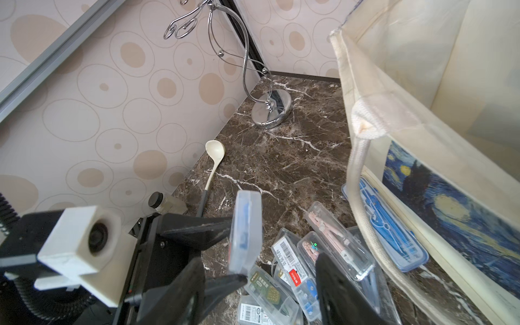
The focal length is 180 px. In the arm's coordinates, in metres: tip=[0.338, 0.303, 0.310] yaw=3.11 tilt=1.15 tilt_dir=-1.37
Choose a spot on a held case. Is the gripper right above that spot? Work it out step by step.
Held case: at (245, 230)
Going straight down, the gripper lands at: (338, 291)
Offset right in the image ≈ -0.014 m
Offset up in the image ≈ 0.020 m
Image right, in the arm's axes = (cos(yaw), sin(yaw)) = (cos(3.11), sin(3.11)) = (-1.000, 0.032)
Image up, in the arm's axes = (-sin(yaw), cos(yaw)) = (-0.032, -1.000)
Move = offset right × image right + offset up × image up = -0.014 × (-1.000, 0.032) + 0.020 × (-0.032, -1.000) = (0.013, -0.020) m
Target = tip + move = (0.338, 0.303) + (0.013, -0.020) = (0.351, 0.283) m
Length of the move = √(0.013² + (-0.020)²) = 0.024 m
Lined up (within 0.02 m)? 0.024 ≥ 0.02, so no
